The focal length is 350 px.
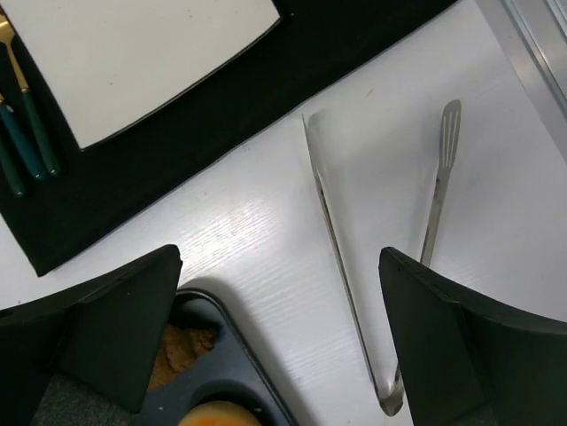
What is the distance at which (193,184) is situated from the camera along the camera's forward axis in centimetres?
32.5

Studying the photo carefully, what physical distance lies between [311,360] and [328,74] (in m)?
0.26

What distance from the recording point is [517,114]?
29.0 cm

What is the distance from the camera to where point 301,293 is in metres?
0.32

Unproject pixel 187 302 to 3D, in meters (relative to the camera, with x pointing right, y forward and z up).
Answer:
(-0.098, 0.328, -0.087)

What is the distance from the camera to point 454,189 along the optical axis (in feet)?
0.98

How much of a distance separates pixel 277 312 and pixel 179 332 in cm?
8.9

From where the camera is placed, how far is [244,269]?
32.5 cm

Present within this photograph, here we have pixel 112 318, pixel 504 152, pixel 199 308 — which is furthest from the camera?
pixel 199 308

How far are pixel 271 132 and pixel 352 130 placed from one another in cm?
7.2

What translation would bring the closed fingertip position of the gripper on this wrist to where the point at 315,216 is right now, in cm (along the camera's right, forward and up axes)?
(2.8, 16.5, 1.3)

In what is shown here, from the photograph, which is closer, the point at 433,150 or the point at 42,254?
the point at 433,150

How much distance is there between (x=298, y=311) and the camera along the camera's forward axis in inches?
12.72

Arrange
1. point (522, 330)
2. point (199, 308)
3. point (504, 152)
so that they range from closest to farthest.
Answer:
point (522, 330)
point (504, 152)
point (199, 308)

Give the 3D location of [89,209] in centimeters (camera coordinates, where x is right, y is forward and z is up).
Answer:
(-19.0, 32.6, 0.1)

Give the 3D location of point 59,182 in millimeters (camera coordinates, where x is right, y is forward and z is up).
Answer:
(-220, 327, 27)

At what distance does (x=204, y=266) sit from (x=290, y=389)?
0.14 meters

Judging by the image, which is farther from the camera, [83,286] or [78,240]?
[78,240]

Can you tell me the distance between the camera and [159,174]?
1.037 feet

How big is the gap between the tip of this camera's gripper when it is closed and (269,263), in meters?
0.18

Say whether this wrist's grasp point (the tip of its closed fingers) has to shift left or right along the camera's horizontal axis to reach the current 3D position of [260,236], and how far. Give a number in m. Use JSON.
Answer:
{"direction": "left", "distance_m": 0.022}

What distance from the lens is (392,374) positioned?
319 mm

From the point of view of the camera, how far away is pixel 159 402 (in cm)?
34.5

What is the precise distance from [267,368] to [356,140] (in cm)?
22.8

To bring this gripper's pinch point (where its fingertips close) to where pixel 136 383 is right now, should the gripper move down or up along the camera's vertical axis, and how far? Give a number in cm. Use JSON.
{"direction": "down", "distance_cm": 3.7}

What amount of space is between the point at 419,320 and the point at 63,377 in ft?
0.30

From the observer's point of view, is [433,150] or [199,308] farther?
[199,308]
